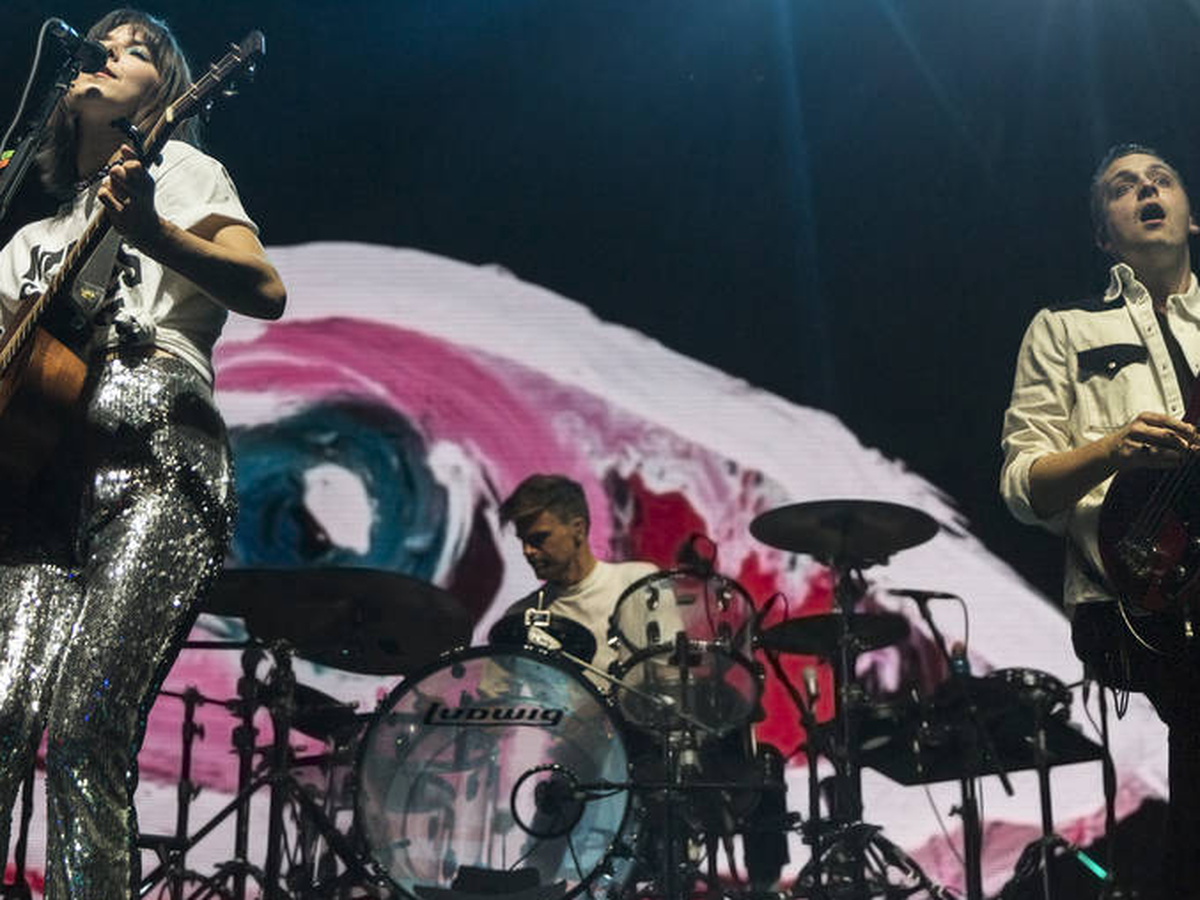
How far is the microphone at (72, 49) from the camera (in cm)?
305.3
